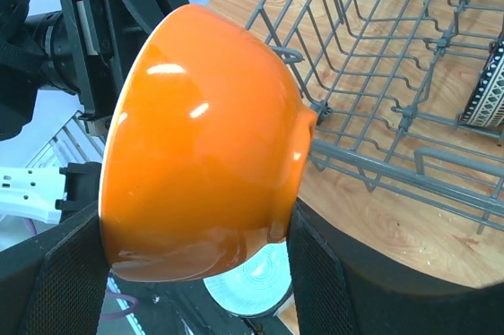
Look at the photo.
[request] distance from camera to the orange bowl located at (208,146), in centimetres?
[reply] 11.4 cm or so.
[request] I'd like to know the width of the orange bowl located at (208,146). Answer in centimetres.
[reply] About 6.4 cm across.
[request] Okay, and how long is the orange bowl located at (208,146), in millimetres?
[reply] Approximately 93 mm.
